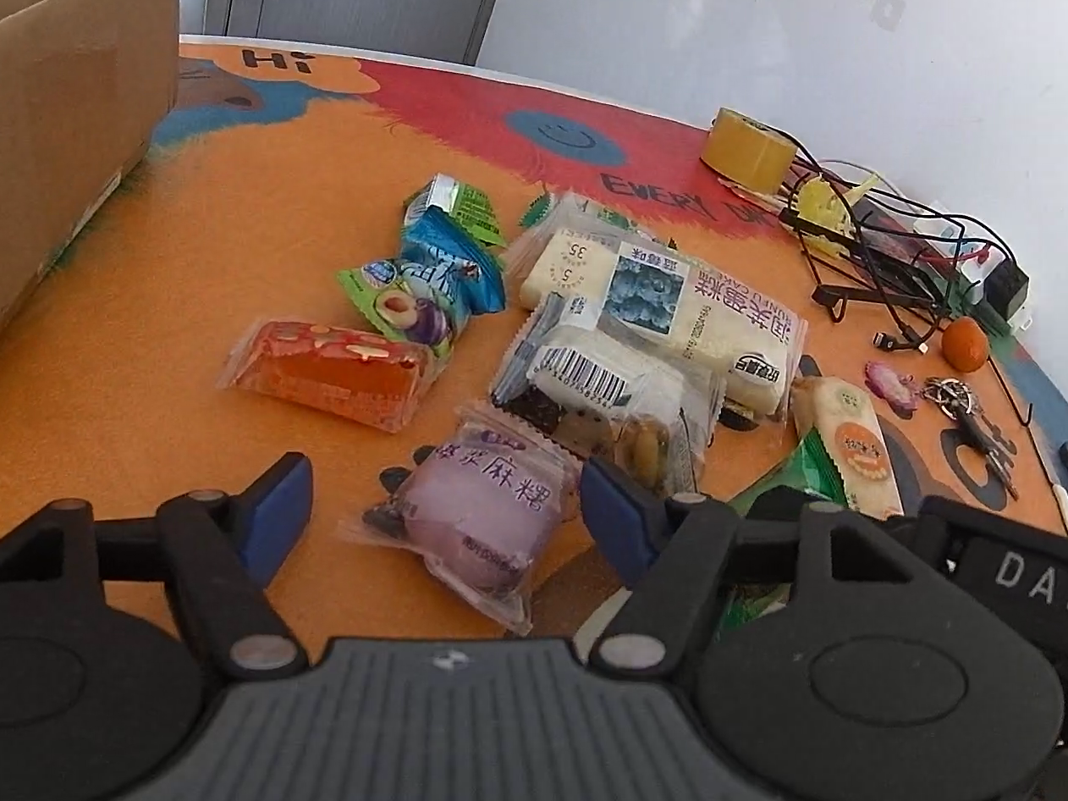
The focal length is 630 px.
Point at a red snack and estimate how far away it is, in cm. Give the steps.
Location: (355, 376)
Edge pixels: (243, 344), (422, 392)
Size in the image = sqrt((422 - 243)**2 + (392 - 344)**2) = 185 px
Physical size ~ 5.5 cm
Distance from the camera = focal length * physical size / size in the image = 630 * 5.5 / 185 = 18.7 cm
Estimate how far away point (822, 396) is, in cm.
22.8
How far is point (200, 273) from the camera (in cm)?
21.7
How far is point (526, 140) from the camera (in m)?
0.412
